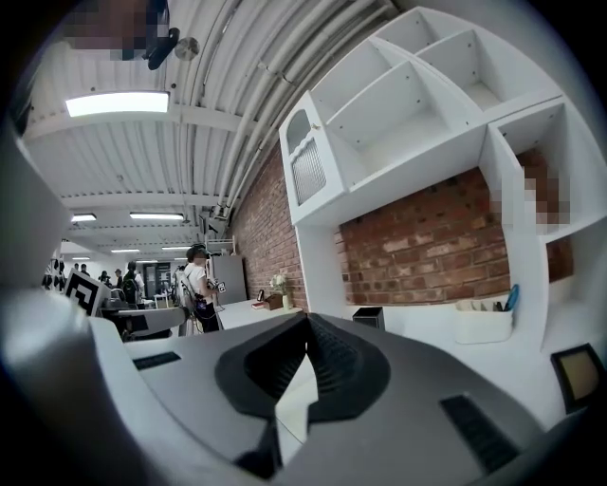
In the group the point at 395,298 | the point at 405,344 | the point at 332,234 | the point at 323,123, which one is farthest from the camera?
the point at 332,234

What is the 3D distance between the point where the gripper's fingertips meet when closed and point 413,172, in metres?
0.445

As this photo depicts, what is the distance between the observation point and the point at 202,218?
114.92 inches

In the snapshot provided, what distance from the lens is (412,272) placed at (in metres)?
0.516

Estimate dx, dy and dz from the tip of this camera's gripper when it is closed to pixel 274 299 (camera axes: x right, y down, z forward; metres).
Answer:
(-0.290, 0.443, 1.132)

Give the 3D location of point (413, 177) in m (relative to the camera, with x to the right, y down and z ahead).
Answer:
(0.310, -0.199, 0.343)

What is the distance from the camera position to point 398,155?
1.549 ft

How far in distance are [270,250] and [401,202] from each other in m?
1.305

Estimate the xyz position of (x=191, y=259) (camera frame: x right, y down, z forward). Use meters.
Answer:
(-1.220, 0.156, 1.264)

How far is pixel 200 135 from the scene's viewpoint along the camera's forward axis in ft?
4.347

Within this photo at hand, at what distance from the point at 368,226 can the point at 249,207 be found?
6.369ft

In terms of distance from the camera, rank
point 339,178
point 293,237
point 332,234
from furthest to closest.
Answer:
point 293,237, point 332,234, point 339,178

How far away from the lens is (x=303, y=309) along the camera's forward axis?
1.114m

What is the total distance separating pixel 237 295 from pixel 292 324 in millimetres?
2423

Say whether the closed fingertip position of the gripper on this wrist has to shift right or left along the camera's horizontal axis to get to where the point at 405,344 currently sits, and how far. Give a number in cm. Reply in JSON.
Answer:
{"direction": "right", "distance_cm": 5.7}

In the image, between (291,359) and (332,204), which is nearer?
(291,359)

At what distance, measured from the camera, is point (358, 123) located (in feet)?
1.496

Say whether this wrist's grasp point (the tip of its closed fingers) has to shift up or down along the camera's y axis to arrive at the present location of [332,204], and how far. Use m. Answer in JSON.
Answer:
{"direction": "up", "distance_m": 0.190}

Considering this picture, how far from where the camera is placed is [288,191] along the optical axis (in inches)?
25.25

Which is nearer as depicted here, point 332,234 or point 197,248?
point 332,234

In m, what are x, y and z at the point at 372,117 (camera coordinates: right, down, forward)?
(0.253, -0.497, 0.422)

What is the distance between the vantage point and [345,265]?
2.582ft

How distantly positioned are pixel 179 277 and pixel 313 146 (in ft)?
5.301

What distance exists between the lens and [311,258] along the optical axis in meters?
0.628

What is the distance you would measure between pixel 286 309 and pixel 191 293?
3.196 ft

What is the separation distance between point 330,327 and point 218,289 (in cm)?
170.5

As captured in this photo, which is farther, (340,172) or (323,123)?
(323,123)
